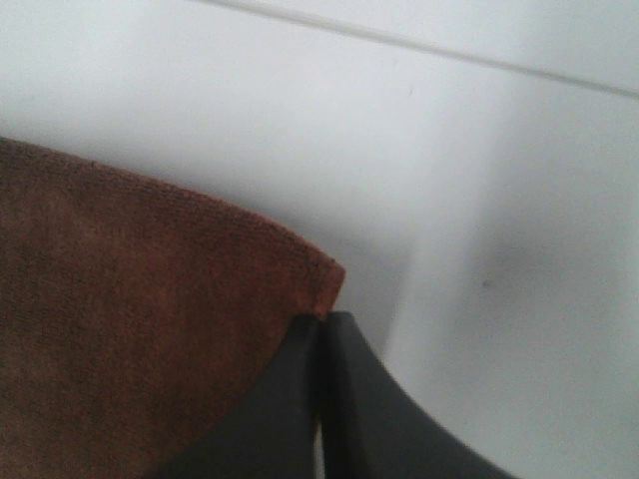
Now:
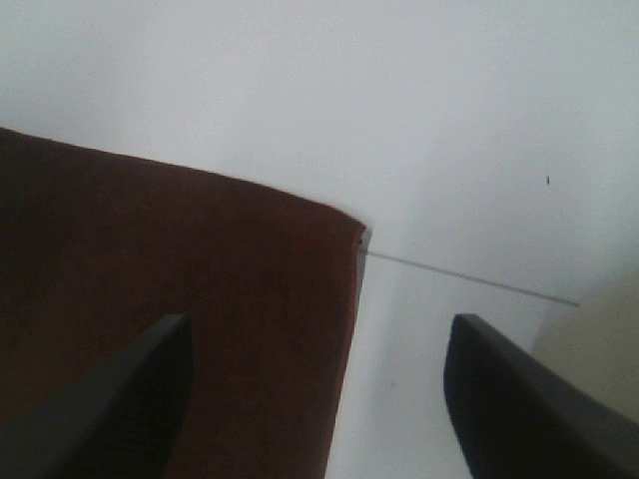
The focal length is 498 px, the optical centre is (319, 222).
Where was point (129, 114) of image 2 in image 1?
out of view
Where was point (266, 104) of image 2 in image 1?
out of view
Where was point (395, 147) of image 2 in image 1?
out of view
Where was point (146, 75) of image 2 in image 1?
out of view
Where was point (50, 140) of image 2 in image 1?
out of view
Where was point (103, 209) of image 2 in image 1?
out of view
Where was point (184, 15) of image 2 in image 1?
out of view
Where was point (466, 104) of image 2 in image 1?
out of view
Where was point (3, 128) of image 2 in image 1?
out of view
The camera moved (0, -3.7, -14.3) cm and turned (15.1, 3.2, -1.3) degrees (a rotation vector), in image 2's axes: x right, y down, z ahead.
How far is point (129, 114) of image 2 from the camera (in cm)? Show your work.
In image 1: out of view, so can't triangulate
Depth: about 39.3 cm
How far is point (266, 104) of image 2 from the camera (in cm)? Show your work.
In image 1: out of view, so can't triangulate
Depth: about 39.6 cm
